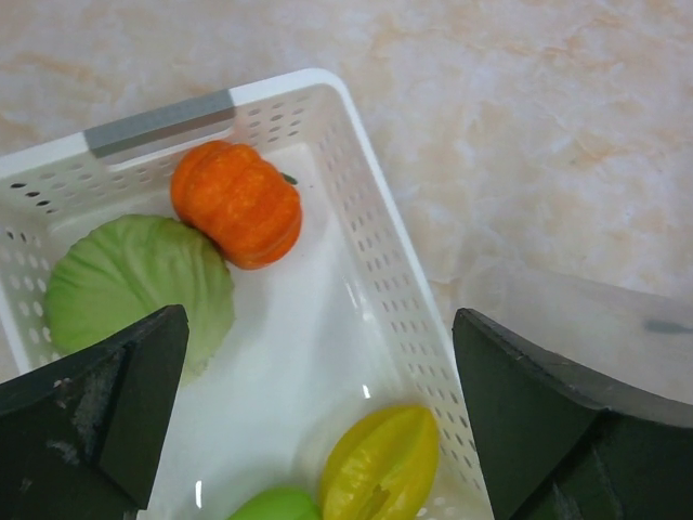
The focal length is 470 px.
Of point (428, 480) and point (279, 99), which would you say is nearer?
point (279, 99)

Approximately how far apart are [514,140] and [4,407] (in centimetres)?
39.5

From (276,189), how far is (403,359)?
14.9 cm

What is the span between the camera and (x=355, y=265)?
13.46 inches

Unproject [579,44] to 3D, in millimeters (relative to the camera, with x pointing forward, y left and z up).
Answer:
(422, -204, 189)

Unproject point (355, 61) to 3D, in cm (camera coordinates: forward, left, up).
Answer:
(36.7, -0.7, 15.6)

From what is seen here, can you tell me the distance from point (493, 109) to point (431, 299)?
0.206m

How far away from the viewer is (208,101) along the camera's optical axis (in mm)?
250

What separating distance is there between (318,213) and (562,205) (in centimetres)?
20.5

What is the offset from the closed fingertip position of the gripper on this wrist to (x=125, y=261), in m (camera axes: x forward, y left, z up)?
(0.080, 0.102, 0.019)

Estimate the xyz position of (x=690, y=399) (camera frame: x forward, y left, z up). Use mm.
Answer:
(401, -283, -115)

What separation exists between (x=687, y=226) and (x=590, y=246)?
100 millimetres

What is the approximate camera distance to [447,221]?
0.368 metres

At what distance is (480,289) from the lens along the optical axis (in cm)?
36.8

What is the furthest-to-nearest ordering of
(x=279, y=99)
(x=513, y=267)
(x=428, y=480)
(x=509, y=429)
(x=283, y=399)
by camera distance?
(x=513, y=267) → (x=283, y=399) → (x=428, y=480) → (x=279, y=99) → (x=509, y=429)

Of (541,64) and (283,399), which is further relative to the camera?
(541,64)

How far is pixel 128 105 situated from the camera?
319mm

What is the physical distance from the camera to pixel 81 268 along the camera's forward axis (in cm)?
23.0

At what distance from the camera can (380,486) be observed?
10.96 inches

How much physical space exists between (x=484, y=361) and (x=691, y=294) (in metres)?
0.391

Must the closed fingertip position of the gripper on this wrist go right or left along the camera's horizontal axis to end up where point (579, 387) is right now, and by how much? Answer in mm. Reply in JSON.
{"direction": "right", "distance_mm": 52}

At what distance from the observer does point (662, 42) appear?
44.5 centimetres

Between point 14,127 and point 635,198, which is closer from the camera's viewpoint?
point 14,127

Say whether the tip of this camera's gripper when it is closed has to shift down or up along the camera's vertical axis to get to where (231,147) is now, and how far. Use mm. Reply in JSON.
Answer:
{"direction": "up", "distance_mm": 82}

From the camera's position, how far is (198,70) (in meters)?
0.335

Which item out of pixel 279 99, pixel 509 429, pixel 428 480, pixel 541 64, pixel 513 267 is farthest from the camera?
pixel 541 64

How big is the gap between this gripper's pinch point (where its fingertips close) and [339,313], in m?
0.188
